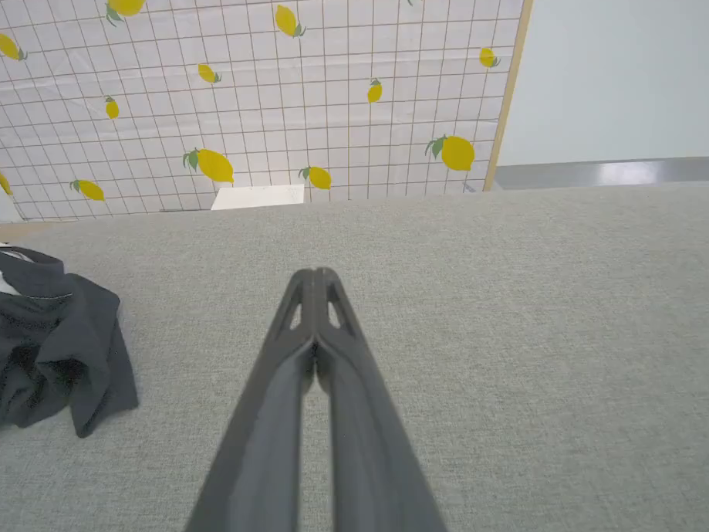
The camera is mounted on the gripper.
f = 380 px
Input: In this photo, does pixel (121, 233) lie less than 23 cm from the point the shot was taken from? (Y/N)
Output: N
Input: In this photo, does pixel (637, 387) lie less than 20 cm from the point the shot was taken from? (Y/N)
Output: N
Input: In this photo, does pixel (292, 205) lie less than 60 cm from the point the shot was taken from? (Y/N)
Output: Y
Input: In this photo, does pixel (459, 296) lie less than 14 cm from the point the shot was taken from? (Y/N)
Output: N
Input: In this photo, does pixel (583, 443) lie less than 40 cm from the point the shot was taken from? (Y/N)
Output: Y
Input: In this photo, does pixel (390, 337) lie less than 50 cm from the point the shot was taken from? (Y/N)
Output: Y
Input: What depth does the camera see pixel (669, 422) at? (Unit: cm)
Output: 23.1
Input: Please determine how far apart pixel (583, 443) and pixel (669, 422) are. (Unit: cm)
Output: 5.5
